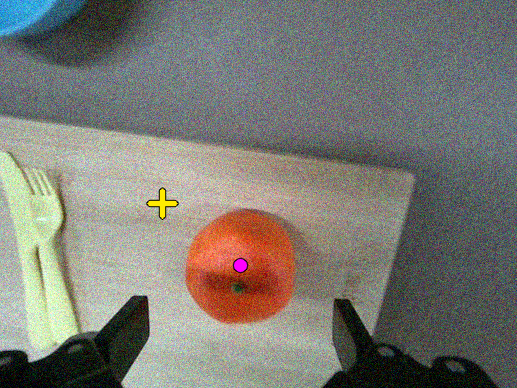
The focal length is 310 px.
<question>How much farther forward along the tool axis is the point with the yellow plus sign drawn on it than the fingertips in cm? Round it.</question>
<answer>8</answer>
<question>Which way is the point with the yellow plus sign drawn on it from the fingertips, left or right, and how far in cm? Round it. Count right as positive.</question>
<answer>-6</answer>
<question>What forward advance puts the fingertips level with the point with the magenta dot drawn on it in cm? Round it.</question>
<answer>2</answer>
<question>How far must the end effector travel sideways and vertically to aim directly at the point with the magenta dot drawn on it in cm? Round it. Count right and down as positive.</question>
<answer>(0, -2)</answer>
